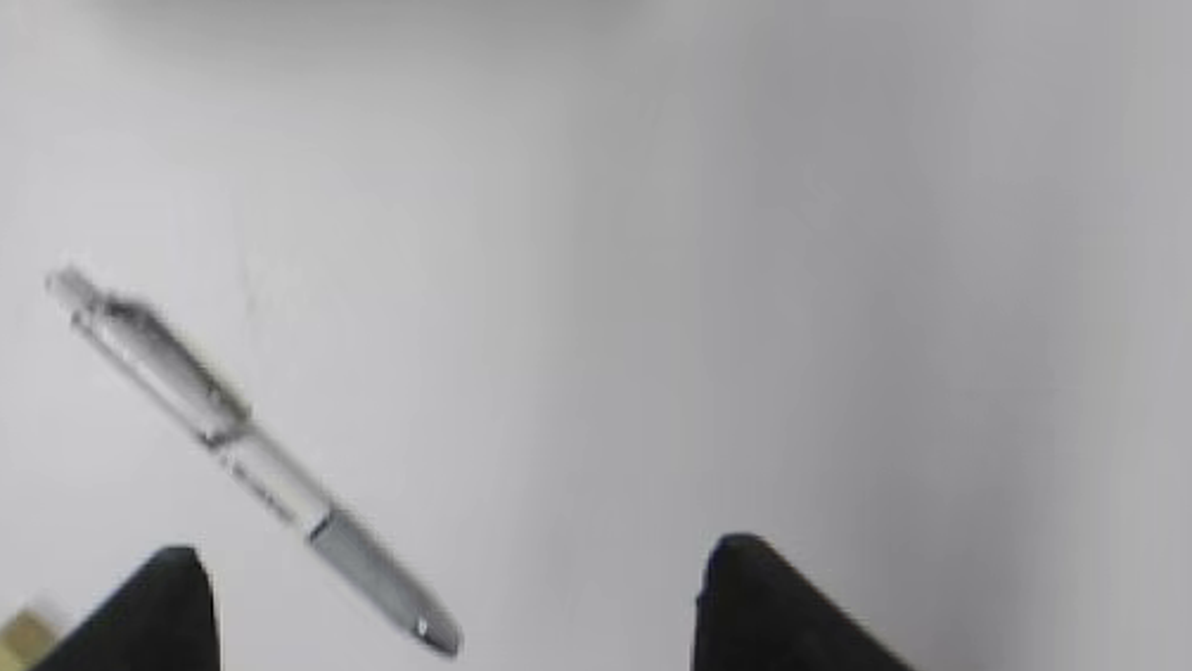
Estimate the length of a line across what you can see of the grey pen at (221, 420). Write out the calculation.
Actual size ~ 14.4 cm
Edge pixels: (62, 270), (459, 644)
Size in pixels = sqrt((459 - 62)**2 + (644 - 270)**2) = 545 px
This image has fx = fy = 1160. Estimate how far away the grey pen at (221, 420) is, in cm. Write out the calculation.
Distance = focal length * actual size / size in pixels = 1160 * 14.4 / 545 = 30.6 cm
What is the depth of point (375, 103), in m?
0.28
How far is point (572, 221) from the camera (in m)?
0.30
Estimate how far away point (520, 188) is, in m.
0.29
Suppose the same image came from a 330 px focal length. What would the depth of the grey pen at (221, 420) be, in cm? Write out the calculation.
Distance = focal length * actual size / size in pixels = 330 * 14.4 / 545 = 8.7 cm
